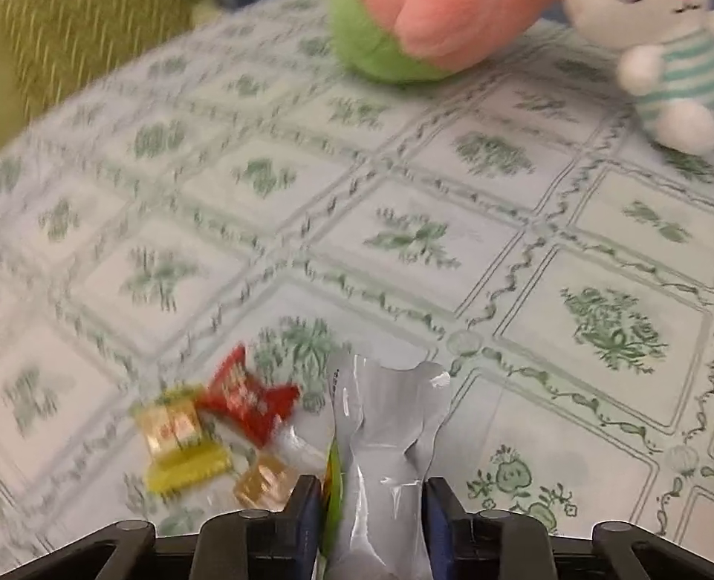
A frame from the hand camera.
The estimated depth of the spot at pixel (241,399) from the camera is 0.20 metres.
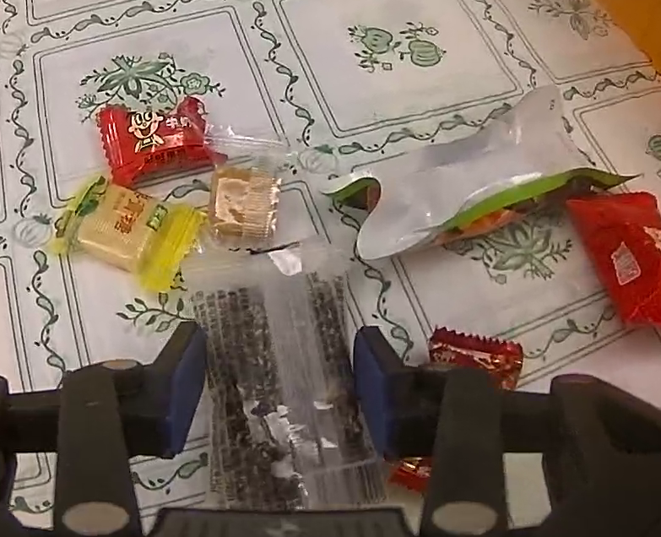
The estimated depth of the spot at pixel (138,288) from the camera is 0.19 metres.
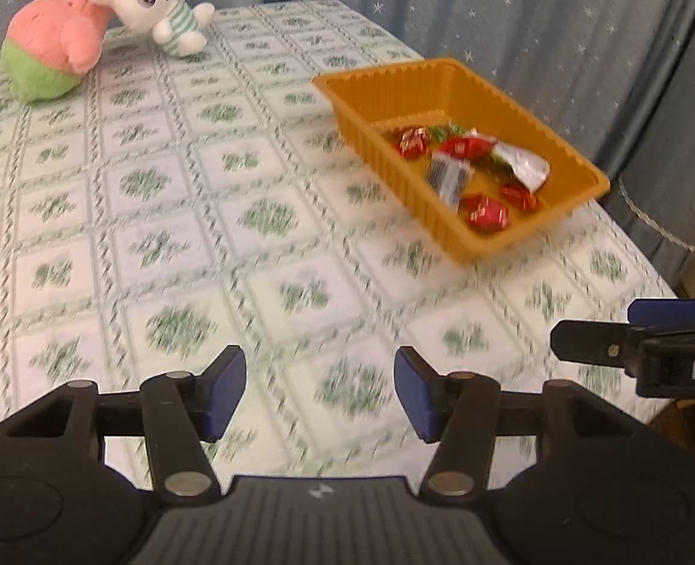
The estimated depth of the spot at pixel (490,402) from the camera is 0.09 metres.
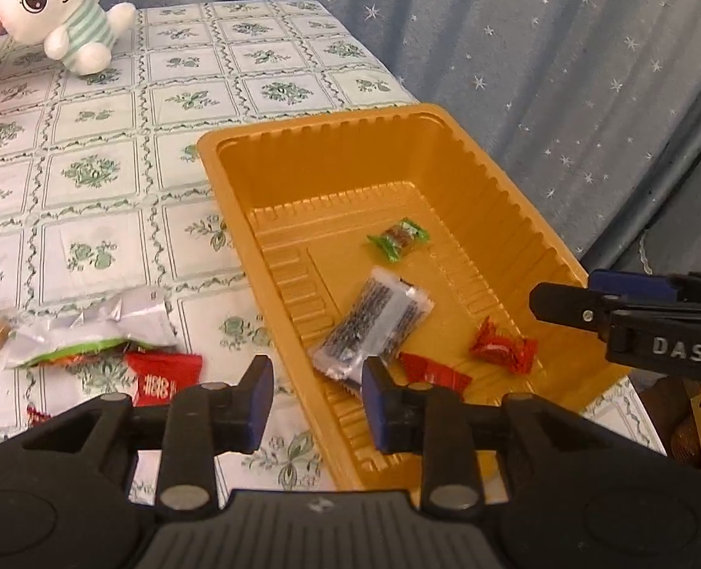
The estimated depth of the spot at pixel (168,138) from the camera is 0.37 metres.
